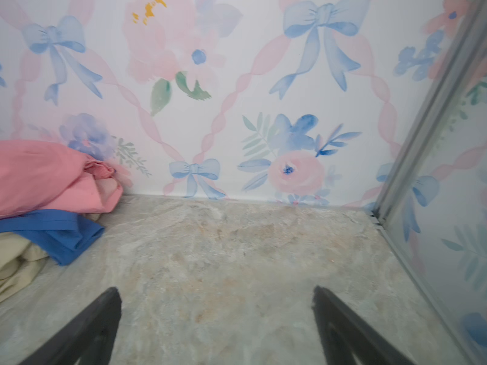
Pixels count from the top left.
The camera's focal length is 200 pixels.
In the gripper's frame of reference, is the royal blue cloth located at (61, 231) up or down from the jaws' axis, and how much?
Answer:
down 17.9 centimetres
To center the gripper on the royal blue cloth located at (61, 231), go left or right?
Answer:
left
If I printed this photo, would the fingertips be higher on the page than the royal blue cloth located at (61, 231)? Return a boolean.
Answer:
false
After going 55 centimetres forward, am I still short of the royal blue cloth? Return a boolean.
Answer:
false
